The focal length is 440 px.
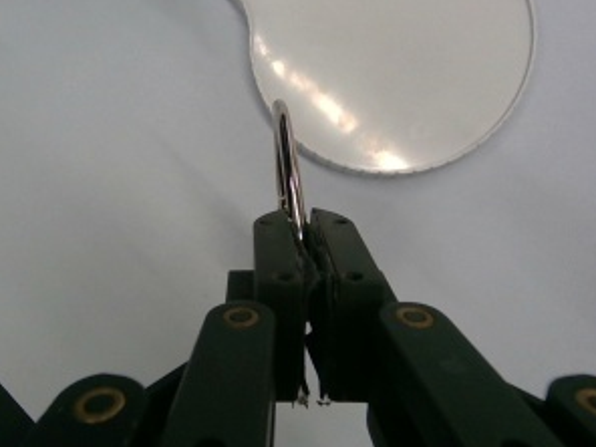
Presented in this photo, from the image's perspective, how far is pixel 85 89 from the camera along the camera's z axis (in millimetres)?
284

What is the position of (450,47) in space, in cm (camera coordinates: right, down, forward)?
(9.0, -10.6, 26.9)

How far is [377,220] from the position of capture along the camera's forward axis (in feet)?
0.907

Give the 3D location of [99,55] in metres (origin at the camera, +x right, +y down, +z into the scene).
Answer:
(-0.135, -0.114, 0.285)

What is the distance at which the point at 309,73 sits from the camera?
269mm

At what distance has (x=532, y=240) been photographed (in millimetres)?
274

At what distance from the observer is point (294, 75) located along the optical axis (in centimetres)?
26.9

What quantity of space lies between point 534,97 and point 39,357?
35.6cm

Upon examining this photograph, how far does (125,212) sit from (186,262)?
0.053 meters

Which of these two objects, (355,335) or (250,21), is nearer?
(355,335)

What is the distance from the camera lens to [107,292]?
0.277m

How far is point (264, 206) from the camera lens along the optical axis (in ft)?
0.913

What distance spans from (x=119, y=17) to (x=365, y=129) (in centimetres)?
18.3

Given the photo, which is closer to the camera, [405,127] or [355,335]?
[355,335]

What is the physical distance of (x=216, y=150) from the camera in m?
0.281

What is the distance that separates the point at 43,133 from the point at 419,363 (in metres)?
0.302

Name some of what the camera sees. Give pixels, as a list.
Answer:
- key ring (286, 170)
